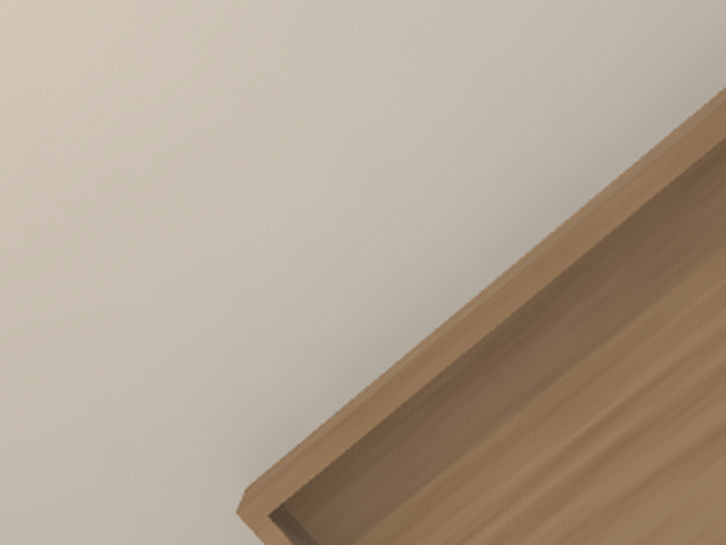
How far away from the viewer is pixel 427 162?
8.62 inches

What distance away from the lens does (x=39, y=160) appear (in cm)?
22.1

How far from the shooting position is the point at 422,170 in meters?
0.219

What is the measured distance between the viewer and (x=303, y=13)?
21.5cm

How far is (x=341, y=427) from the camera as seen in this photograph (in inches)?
8.36
